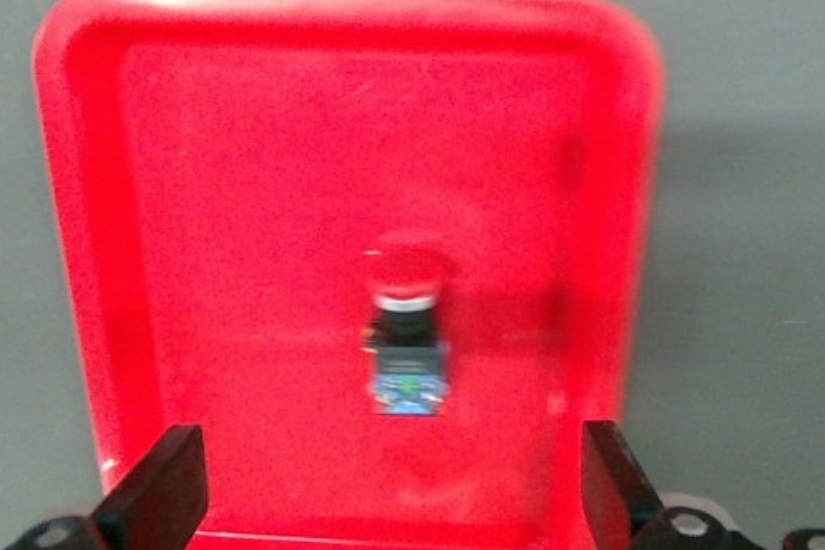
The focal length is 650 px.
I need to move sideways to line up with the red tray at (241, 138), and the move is 83 millimetres left.
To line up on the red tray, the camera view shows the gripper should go up.
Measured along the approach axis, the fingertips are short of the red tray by 151 millimetres.
